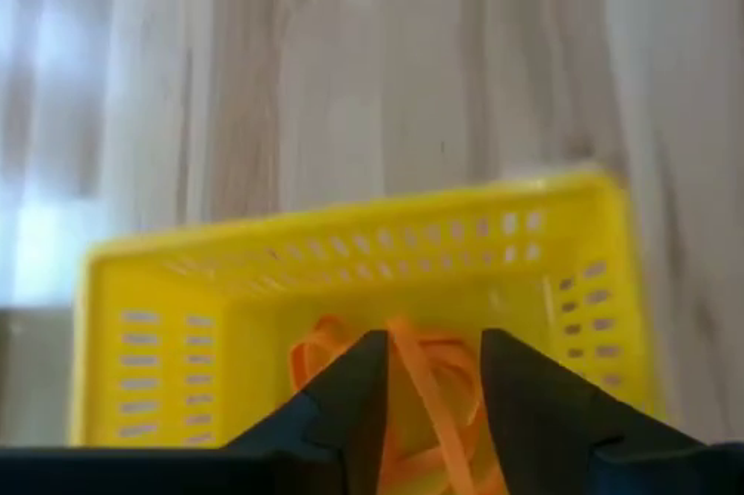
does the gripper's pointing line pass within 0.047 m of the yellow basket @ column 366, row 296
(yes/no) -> Yes.
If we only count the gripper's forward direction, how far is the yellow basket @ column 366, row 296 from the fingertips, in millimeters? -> 65 mm.
